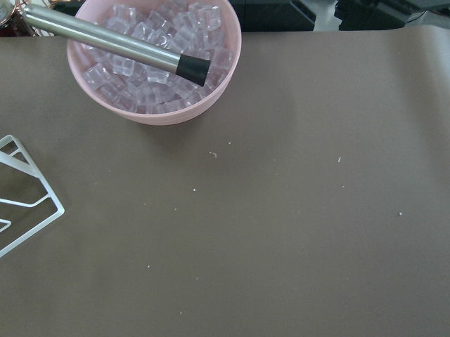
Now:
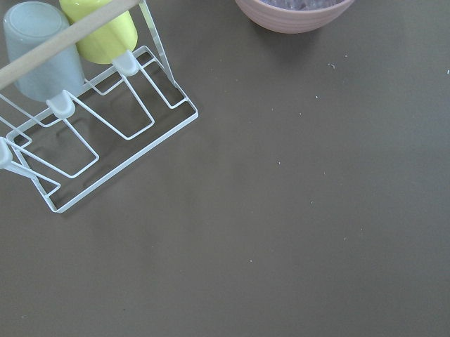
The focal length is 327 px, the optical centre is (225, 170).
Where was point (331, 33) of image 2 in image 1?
[215, 117]
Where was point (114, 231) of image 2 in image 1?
out of view
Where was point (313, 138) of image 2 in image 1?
[186, 237]
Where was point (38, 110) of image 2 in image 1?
out of view
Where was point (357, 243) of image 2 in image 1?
out of view
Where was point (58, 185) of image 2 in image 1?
out of view
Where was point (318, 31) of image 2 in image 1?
[201, 117]
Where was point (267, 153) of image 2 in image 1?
[135, 255]
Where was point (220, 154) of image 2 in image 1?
[83, 256]
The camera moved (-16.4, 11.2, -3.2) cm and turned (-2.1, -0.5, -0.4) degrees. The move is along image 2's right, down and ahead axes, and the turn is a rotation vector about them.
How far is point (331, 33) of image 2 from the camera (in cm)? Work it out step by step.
Match in image 1: (215, 117)
Lens distortion: small
Without the rotation = (215, 117) rotated by (2.1, 0.5, 0.4) degrees = (218, 105)
Disparity in x = 218 - 331 = -113 px
Pixels from centre = 218 - 225 = -7 px
Depth = (focal length * move right - pixels from centre * move ahead) / disparity = (327 * (-16.4) - (-7) * (-3.2)) / (-113) = (-5362.8 - 22.4) / (-113) = -5385.2 / (-113) = 47.7 cm
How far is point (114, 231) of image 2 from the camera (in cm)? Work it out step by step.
Match in image 1: out of view, so can't triangulate
Depth by eye ~ 41.6 cm
